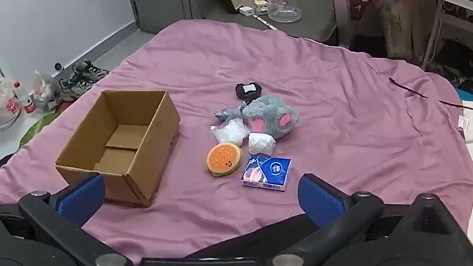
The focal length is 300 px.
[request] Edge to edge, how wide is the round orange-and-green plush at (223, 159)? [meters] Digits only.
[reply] 0.060
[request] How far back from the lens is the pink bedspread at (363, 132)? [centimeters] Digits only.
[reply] 50.2
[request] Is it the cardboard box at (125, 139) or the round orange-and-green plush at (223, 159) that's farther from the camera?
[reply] cardboard box
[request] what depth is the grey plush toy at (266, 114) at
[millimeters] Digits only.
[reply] 495
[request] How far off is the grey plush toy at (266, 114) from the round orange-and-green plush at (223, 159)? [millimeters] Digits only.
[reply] 104
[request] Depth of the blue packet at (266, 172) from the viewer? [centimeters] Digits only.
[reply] 45.0
